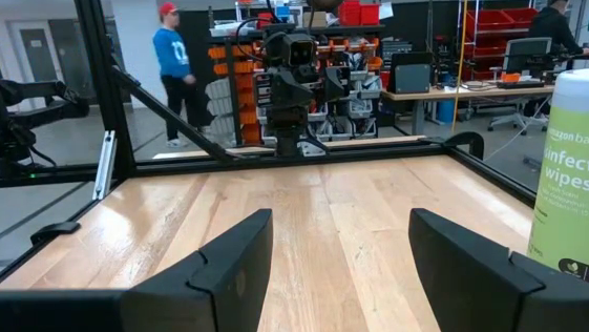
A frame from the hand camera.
The camera's distance to the spot at (x=358, y=67) comes out to 223 cm.
The depth of the spot at (x=313, y=185) is 64 cm.
Looking through the camera, the spot at (x=342, y=266) is about 40 cm away.
